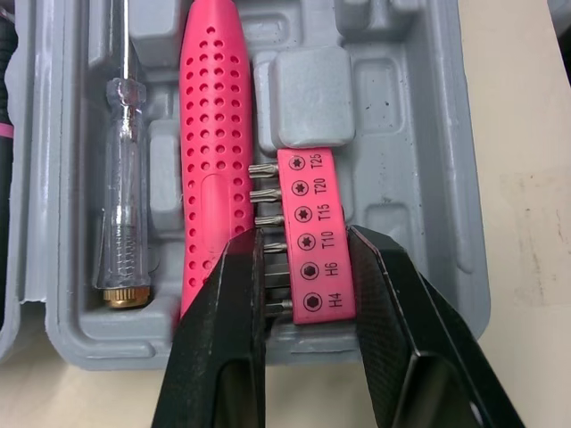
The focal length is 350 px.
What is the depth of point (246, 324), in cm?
6.1
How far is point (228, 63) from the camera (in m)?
0.102
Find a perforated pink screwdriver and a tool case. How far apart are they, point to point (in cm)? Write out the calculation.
Perforated pink screwdriver: pixel (215, 66), depth ~ 10.1 cm
Tool case: pixel (407, 176), depth ~ 11.2 cm
Gap in the image plane ~ 6.7 cm
Depth gap = 11.2 - 10.1 = 1.1 cm
Total distance = sqrt(gap in the image plane**2 + depth gap**2) = sqrt(6.7**2 + 1.1**2) = 6.8 cm
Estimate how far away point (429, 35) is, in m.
0.098
